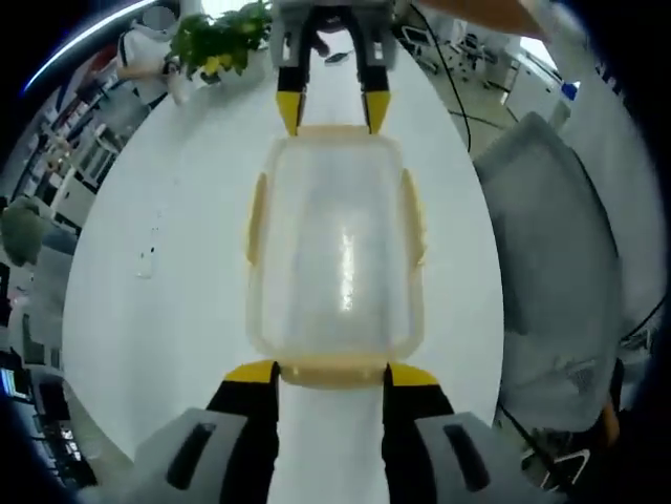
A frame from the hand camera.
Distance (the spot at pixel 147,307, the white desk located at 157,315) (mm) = 37
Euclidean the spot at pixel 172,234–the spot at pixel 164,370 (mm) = 237
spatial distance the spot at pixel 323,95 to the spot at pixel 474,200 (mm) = 411
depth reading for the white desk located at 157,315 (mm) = 276
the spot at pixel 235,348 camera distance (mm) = 253
